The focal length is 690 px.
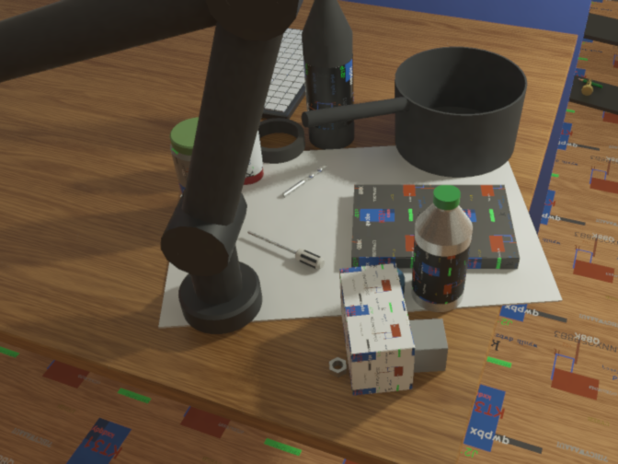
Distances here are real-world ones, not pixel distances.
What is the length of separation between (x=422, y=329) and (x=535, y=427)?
911mm

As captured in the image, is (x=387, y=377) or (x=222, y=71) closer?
(x=222, y=71)

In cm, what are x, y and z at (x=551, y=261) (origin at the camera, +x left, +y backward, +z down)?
(-68.6, -191.4, 8.2)

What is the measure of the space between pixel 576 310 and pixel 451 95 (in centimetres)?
88.5

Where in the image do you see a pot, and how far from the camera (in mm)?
(449, 92), 1162 mm

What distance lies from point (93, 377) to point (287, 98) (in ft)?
3.051

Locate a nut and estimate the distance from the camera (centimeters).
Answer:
(337, 372), 79.1 centimeters

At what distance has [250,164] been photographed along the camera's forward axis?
103.8 cm

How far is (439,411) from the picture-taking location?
0.755 metres

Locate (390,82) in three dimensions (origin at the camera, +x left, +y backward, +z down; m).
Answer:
(-0.150, -1.261, -0.275)

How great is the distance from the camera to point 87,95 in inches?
50.59

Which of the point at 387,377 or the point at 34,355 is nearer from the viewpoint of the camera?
the point at 387,377

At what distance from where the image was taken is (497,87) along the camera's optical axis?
111.4 centimetres

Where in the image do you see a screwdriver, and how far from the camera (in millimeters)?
[299,254], 922 millimeters

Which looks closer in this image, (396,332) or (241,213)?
(396,332)

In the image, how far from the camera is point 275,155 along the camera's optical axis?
1.085 m

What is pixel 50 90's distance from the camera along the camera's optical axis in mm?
1304

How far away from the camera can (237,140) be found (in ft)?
2.189

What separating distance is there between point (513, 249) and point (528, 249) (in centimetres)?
3.8

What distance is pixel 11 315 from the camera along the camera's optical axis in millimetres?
902
